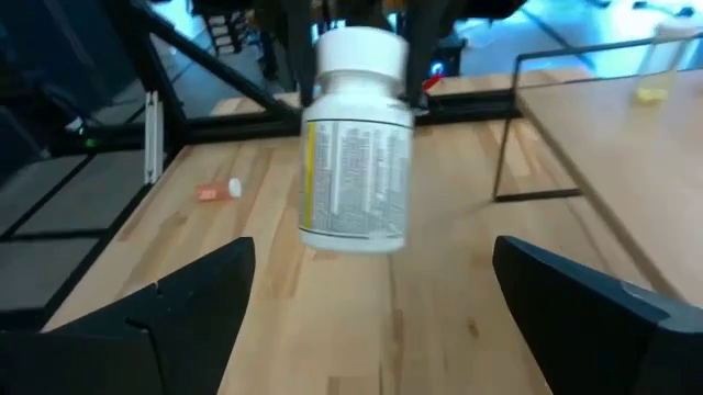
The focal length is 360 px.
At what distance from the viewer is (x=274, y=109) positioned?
59.8 cm

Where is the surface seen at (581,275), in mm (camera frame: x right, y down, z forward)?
(52, 18, 79)

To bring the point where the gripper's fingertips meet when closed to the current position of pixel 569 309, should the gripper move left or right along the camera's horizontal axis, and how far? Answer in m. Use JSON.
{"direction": "right", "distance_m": 0.039}

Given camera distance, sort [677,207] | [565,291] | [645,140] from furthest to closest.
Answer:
[645,140], [677,207], [565,291]

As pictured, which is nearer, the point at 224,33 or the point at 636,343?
the point at 636,343

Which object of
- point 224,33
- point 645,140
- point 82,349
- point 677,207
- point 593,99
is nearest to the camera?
point 82,349

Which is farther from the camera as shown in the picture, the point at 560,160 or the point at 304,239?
the point at 560,160

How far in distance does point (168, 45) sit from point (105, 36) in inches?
124.91

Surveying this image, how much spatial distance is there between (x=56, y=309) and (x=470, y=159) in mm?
542

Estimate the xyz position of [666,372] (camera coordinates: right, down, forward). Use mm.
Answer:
(52, 29, 58)

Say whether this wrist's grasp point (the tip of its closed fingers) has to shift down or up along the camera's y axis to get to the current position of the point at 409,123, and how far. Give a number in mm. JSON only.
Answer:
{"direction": "up", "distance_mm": 49}

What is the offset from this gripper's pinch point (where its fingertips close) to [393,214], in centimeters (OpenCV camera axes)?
(0.8, -1.0, 4.1)

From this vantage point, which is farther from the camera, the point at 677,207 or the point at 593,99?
the point at 593,99

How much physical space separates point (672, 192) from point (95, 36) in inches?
147.00

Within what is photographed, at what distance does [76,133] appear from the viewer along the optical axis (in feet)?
2.228

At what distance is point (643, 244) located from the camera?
190mm

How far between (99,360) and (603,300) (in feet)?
0.284

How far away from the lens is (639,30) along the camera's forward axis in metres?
2.688

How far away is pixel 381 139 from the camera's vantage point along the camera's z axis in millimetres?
145

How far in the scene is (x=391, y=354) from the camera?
308mm

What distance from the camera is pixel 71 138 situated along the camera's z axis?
0.676m

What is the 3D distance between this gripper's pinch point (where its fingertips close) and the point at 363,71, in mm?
76

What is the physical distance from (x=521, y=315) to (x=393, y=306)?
0.260 metres

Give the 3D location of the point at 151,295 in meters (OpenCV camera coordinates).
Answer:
(-0.038, 0.020, 0.068)

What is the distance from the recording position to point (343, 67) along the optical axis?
0.144 m

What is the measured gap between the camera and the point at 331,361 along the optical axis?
311 mm

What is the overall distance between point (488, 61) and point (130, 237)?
2.753 meters
